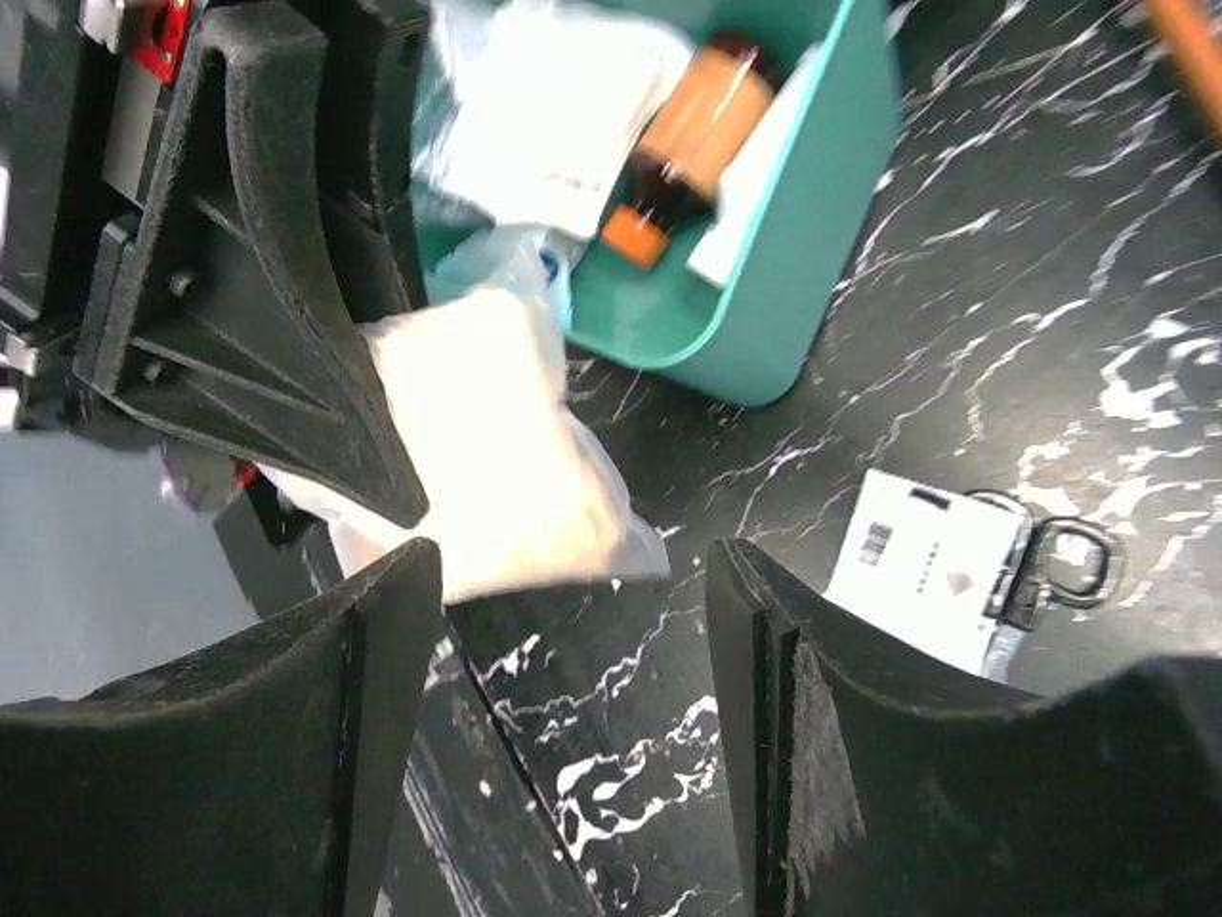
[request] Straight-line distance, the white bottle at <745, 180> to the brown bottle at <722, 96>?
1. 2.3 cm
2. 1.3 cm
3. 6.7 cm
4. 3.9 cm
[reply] 4
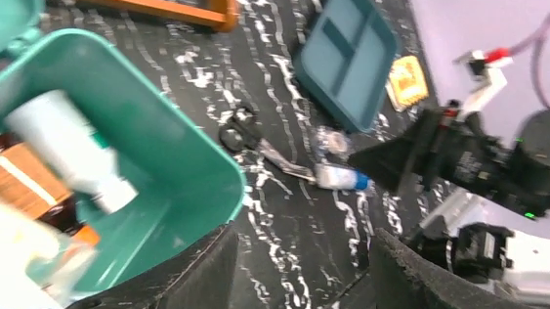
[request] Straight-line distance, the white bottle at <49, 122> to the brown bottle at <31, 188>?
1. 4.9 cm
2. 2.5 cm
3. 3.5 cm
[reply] 1
